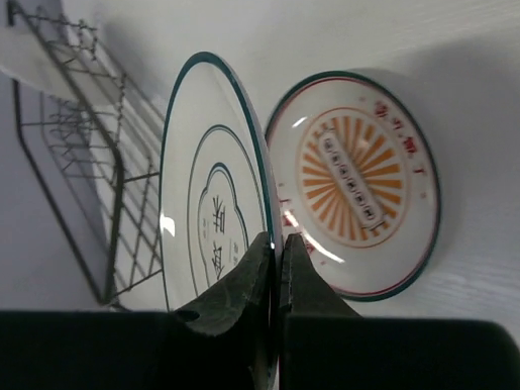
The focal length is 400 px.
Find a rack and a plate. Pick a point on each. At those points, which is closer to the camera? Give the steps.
Rack: at (92, 157), depth ≈ 79.5 cm
Plate: at (354, 170), depth ≈ 30.7 cm
Depths: 30.7 < 79.5
Answer: plate
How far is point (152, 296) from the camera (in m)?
0.681
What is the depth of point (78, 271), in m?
0.814
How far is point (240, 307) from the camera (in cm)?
8.0
